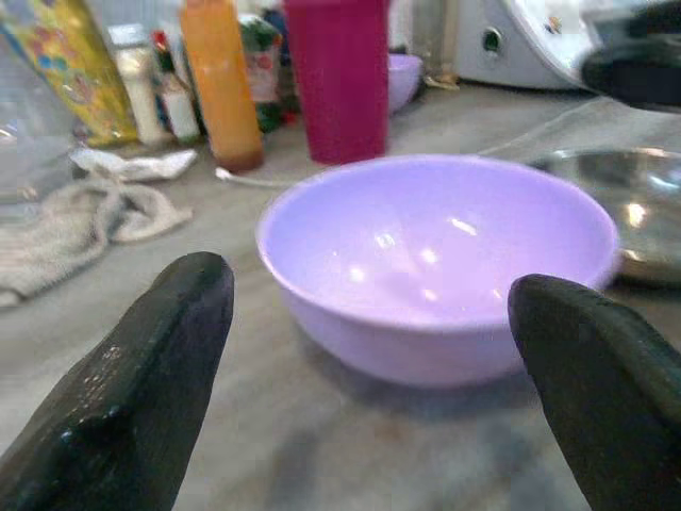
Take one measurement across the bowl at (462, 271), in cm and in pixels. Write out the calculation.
True size ≈ 12.0 cm
Edge pixels: (268, 271), (613, 271)
Size in pixels = 613 - 268 = 345 px
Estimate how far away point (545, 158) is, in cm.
29.5
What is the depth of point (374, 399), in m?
0.182
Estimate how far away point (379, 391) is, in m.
0.185
